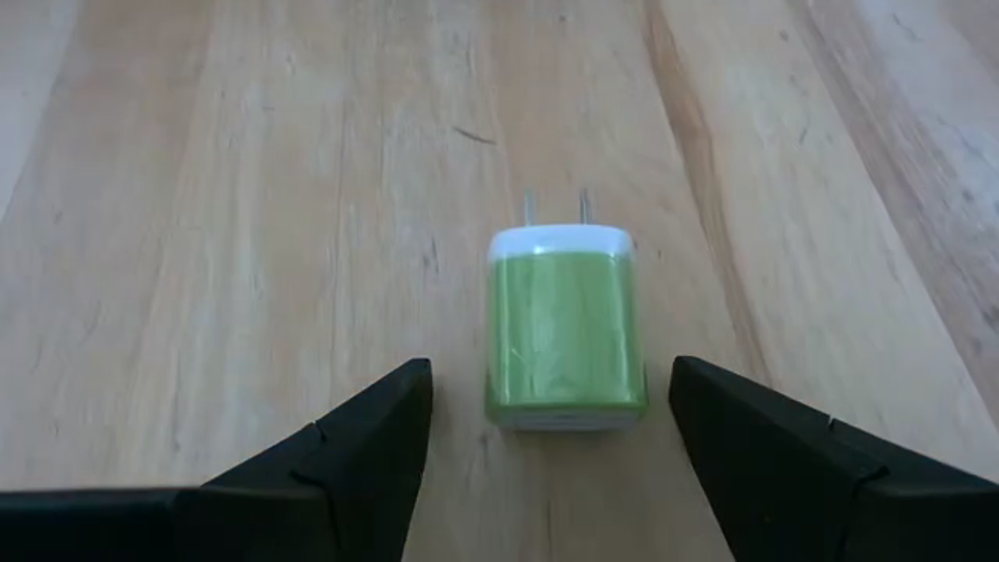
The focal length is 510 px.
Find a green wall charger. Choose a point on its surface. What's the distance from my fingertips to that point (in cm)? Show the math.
Where the fingertips would meet: pixel (550, 374), depth ≈ 11.0 cm
Green wall charger: pixel (564, 325), depth ≈ 8.5 cm
Forward = object depth - fingertip depth = 8.5 - 11.0 = -2.5 cm
Right of the fingertips ≈ 0.0 cm
Down from the fingertips ≈ -1.2 cm
Straight-line distance = sqrt(forward^2 + right^2 + down^2) = sqrt((-2.5)^2 + 0.0^2 + (-1.2)^2) = 2.8 cm
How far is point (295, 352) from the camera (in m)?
0.12
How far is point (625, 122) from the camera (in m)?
0.14
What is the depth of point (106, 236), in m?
0.13
